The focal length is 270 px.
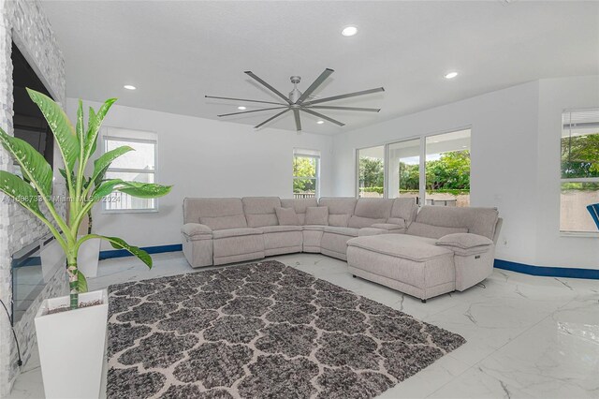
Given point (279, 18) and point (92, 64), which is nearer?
point (279, 18)

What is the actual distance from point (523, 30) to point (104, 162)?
368 centimetres

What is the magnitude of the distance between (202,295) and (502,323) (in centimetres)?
286

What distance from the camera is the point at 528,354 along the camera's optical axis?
1875mm

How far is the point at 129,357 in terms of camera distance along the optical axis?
72.1 inches

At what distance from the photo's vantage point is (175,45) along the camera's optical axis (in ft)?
9.20

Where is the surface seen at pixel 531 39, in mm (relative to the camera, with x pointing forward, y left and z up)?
(2719, -2324, 1601)

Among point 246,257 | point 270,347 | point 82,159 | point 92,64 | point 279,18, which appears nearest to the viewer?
point 82,159

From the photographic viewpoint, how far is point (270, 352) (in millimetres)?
1890

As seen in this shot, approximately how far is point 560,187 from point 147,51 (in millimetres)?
5456

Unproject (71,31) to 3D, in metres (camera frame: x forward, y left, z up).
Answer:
(2.57, 2.16, 1.59)

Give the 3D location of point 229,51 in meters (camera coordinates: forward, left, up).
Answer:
(2.90, 0.75, 1.59)

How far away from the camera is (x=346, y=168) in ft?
22.8

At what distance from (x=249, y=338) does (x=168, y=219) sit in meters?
3.83

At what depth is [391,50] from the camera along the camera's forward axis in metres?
2.89

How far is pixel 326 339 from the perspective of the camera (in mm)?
2059

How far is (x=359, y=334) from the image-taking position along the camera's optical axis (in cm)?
213

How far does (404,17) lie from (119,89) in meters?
3.93

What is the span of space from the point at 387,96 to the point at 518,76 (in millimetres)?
1679

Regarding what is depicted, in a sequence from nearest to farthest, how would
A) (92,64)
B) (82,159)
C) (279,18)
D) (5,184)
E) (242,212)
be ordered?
(5,184) < (82,159) < (279,18) < (92,64) < (242,212)

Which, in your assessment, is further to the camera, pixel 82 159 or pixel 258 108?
pixel 258 108

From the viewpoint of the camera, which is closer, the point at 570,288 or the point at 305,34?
the point at 305,34

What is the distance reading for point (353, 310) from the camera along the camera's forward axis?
257 cm
